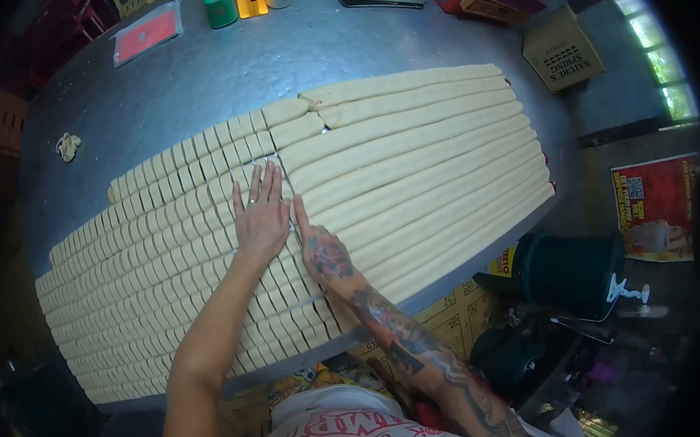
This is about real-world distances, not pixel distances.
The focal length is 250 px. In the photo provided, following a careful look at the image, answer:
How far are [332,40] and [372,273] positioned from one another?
23.56 inches

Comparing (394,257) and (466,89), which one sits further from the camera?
(466,89)

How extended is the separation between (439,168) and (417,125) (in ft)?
0.386

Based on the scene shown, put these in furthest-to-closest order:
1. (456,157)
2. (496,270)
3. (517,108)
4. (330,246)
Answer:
1. (496,270)
2. (517,108)
3. (456,157)
4. (330,246)

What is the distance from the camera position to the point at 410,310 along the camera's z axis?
0.568 meters

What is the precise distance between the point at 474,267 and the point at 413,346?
1.221 ft

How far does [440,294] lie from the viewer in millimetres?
587

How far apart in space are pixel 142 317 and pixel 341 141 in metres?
0.603

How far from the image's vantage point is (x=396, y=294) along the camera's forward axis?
53.9 cm

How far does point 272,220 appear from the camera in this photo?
0.444m

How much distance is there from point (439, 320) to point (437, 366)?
1.293 m

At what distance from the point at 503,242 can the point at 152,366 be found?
100.2 centimetres

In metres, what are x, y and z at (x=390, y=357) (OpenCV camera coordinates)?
(0.067, 0.218, 0.345)

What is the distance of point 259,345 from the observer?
45.4cm

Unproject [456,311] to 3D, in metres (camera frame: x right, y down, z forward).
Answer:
(0.719, 0.609, 1.467)

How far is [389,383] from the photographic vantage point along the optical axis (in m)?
0.554

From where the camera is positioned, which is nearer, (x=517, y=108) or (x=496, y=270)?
(x=517, y=108)

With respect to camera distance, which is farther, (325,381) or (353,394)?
(325,381)

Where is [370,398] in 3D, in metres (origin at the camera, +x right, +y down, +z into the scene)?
(0.051, 0.380, 0.426)

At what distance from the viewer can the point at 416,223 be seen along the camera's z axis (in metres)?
0.550

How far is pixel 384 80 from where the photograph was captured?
1.780 feet

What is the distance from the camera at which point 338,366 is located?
646 mm

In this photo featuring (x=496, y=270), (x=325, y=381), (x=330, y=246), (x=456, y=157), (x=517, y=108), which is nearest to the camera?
(x=330, y=246)
